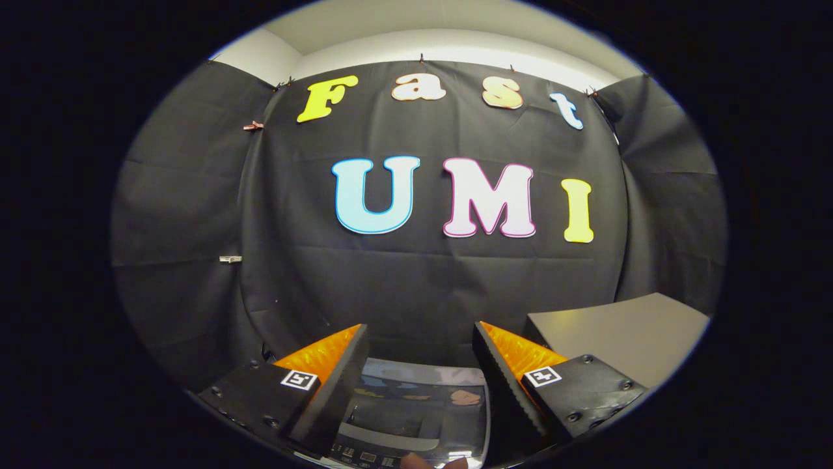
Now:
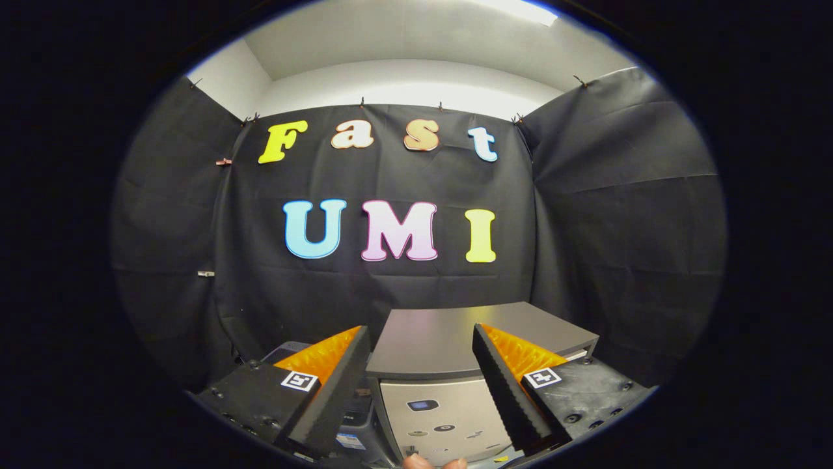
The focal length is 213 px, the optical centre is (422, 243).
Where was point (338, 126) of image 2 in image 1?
[398, 79]
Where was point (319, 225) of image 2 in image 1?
[384, 189]
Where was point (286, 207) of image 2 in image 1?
[337, 168]
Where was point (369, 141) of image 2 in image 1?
[441, 93]
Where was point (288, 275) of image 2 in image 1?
[339, 257]
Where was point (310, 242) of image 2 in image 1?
[371, 212]
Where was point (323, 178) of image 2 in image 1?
[385, 134]
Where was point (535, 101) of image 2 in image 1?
[600, 80]
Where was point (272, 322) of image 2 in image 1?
[313, 316]
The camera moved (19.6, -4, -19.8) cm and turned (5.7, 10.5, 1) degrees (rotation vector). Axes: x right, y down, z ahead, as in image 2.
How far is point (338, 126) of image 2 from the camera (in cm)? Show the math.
In image 1: (398, 79)
Lens distortion: too large to triangulate
Estimated depth ≈ 88.3 cm
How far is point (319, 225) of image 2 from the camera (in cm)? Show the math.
In image 1: (384, 189)
Lens distortion: too large to triangulate
Estimated depth ≈ 85.1 cm
